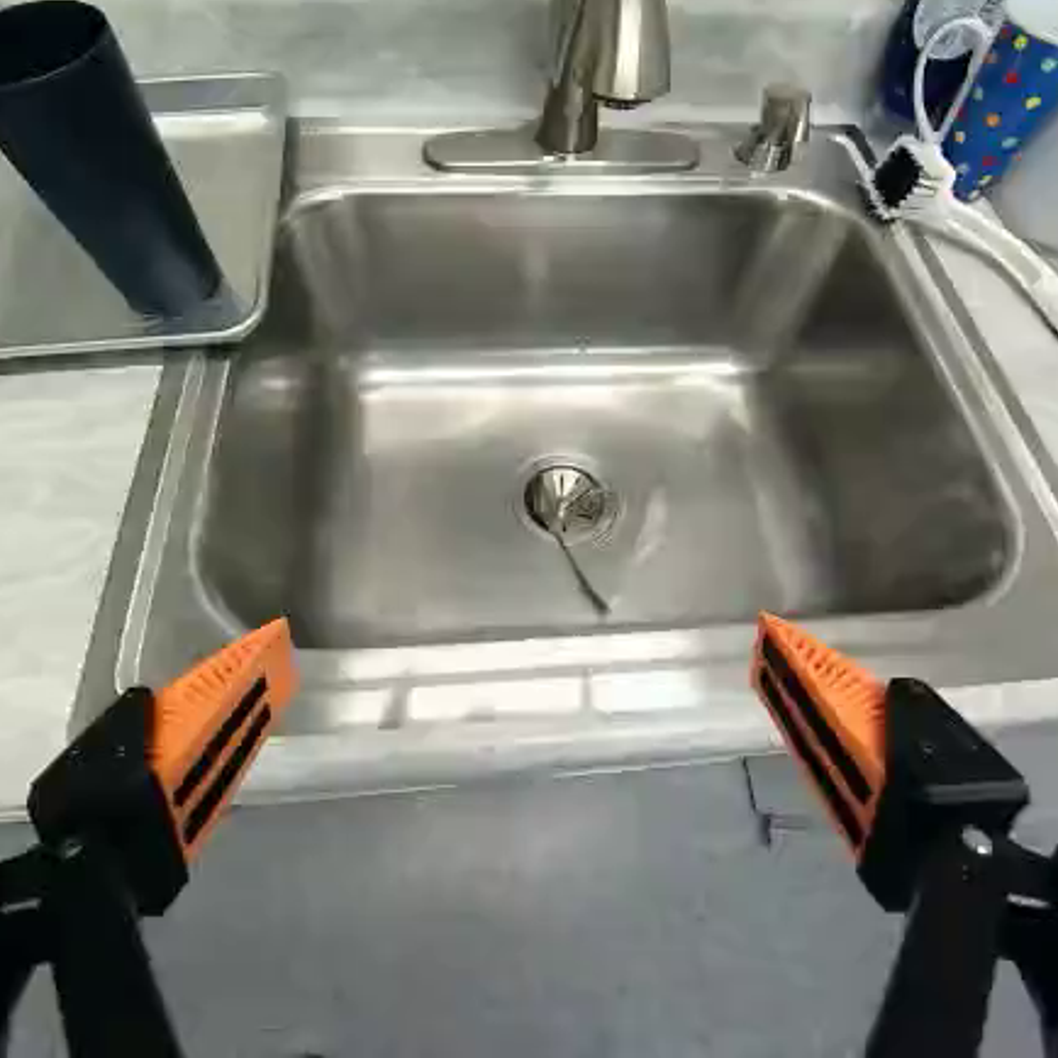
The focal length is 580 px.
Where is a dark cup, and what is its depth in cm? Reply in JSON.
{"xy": [69, 71], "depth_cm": 28.4}
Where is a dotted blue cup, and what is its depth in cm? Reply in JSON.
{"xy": [1049, 47], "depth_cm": 42.1}
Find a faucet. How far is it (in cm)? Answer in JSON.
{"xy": [605, 3], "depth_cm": 29.2}
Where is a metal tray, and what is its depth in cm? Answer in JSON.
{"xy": [15, 291], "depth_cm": 43.7}
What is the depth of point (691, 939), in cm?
99.1
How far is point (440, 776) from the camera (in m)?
0.317
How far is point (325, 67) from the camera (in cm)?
53.6
